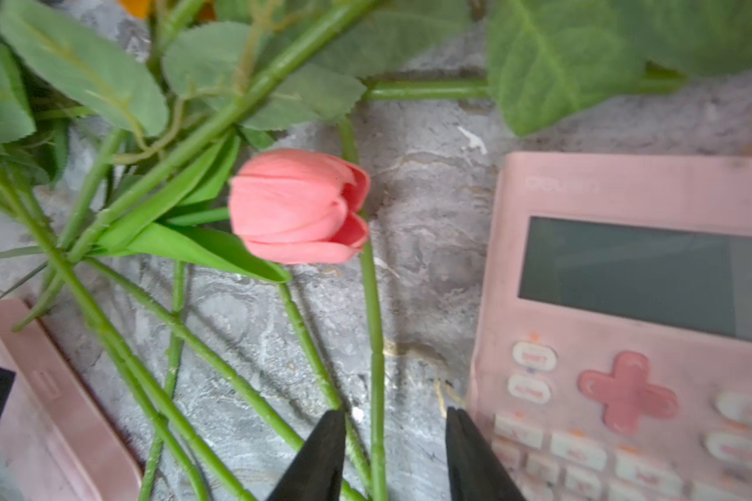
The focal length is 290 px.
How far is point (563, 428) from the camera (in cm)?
8.8
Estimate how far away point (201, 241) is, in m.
0.132
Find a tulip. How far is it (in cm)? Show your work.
Location: (299, 206)
Edges: (228, 205), (360, 208)
Apparent size = sqrt((360 - 228)**2 + (208 - 205)**2) = 132 px
Actual size ~ 4.3 cm
Distance = focal length * actual size / apparent size = 290 * 4.3 / 132 = 9.4 cm
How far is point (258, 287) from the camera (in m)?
0.150
